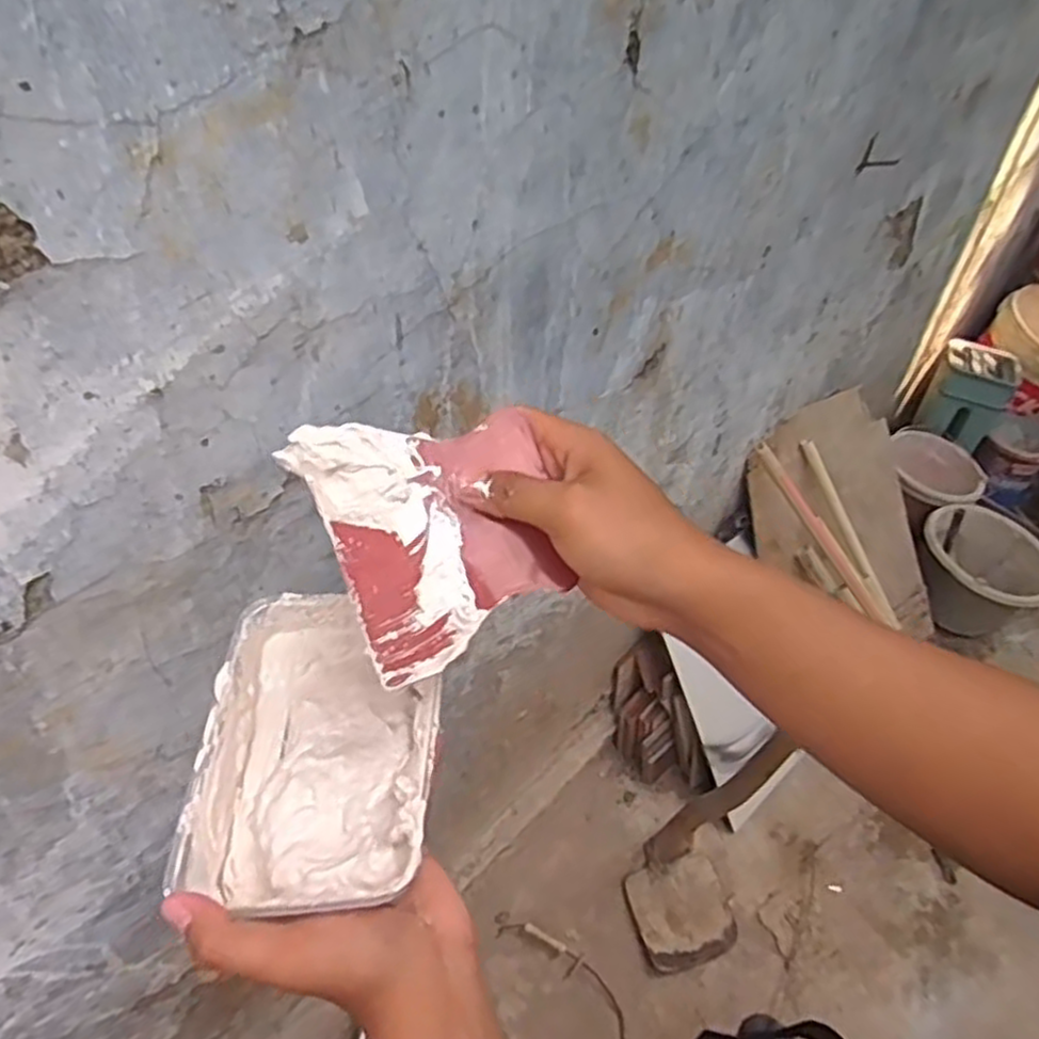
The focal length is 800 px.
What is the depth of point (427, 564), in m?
0.376
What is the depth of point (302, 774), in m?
0.397
